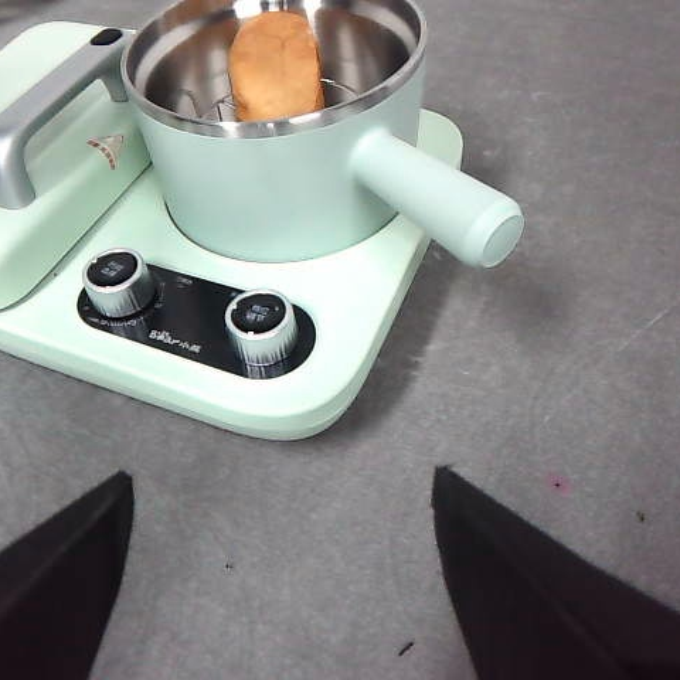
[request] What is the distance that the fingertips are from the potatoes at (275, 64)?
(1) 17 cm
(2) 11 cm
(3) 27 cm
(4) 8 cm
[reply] (3)
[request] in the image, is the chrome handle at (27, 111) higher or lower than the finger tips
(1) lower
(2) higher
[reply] (2)
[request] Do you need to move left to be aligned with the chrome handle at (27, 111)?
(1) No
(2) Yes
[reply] (2)
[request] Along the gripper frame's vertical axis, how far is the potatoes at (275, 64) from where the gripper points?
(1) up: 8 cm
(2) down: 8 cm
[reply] (1)
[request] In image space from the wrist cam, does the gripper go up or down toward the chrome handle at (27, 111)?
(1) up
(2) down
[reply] (1)
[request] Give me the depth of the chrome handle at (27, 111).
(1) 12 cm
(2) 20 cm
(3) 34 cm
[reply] (3)
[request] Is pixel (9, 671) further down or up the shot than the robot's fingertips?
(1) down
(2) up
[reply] (1)
